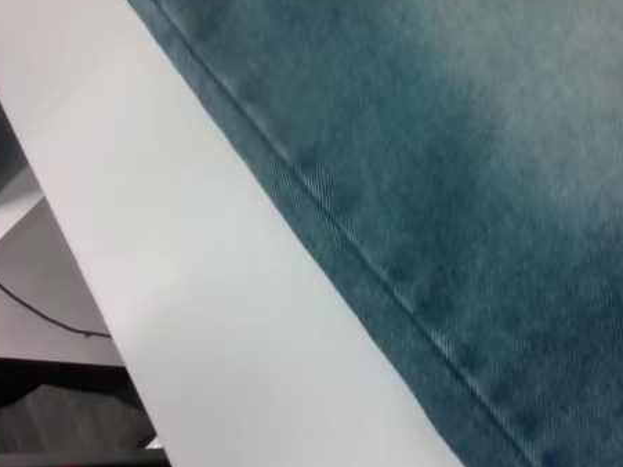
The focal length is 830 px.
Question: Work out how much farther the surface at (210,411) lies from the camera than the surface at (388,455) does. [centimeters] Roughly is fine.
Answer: 4 cm.

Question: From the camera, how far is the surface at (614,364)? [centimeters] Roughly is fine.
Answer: 20 cm.

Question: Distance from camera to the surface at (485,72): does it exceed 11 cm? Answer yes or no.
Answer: Yes.

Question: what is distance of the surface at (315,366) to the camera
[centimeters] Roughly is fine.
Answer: 26 cm.

